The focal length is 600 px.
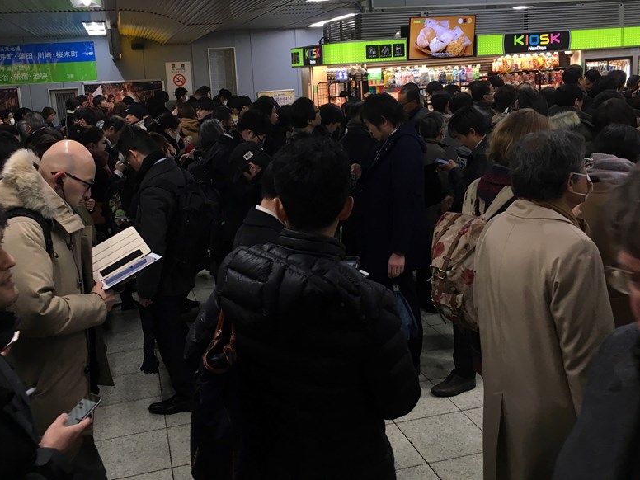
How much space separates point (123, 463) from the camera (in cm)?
329

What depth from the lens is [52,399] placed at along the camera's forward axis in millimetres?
2296

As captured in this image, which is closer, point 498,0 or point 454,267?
point 454,267

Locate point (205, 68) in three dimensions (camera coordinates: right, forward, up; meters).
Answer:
(-3.26, 16.96, 4.88)

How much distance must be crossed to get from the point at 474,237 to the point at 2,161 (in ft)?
10.1

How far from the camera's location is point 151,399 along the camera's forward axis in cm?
403

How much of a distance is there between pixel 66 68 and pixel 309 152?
1632cm

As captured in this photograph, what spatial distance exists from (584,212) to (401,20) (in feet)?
35.1

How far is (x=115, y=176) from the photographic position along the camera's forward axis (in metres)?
5.58

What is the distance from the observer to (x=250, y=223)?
2.68 metres

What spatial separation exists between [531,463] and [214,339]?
3.98 feet

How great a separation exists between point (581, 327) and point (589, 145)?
226 cm

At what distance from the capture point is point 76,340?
7.86 ft

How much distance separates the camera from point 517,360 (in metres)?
2.08

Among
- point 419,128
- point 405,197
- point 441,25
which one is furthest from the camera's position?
point 441,25

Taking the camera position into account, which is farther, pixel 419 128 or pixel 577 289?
pixel 419 128

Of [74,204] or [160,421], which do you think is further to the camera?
[160,421]

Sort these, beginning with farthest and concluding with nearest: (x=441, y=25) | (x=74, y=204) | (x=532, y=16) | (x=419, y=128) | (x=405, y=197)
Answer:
(x=532, y=16)
(x=441, y=25)
(x=419, y=128)
(x=405, y=197)
(x=74, y=204)

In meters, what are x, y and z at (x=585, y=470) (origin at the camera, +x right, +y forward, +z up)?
(0.42, 0.97, -0.37)

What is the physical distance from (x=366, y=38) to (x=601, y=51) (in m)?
4.96

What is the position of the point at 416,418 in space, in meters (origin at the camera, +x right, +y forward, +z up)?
(0.58, 3.61, -1.07)

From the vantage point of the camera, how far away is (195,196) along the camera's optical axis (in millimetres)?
3703

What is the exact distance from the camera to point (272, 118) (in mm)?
7470
